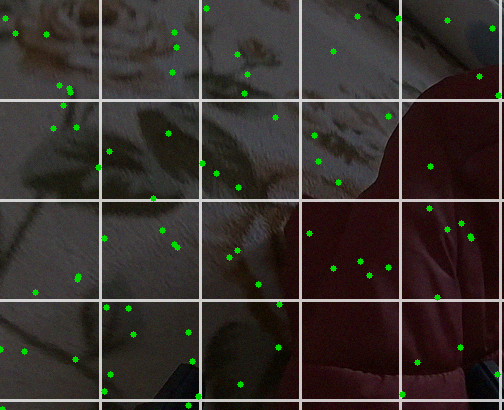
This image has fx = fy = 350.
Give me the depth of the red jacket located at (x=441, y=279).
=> Approx. 96 mm
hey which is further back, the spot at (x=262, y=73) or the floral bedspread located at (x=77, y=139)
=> The spot at (x=262, y=73)
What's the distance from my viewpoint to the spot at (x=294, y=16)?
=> Approx. 287 mm
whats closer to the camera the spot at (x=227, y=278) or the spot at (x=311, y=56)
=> The spot at (x=227, y=278)
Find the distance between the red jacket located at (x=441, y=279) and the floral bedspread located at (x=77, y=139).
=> Approx. 158 mm
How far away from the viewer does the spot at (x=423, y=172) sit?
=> Approx. 115 mm
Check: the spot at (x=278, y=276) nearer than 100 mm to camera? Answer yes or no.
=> No
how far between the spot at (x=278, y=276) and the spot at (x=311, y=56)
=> Approx. 182 mm
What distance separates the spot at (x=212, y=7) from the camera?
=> Approx. 242 mm
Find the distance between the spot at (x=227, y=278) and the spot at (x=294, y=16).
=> Approx. 253 mm
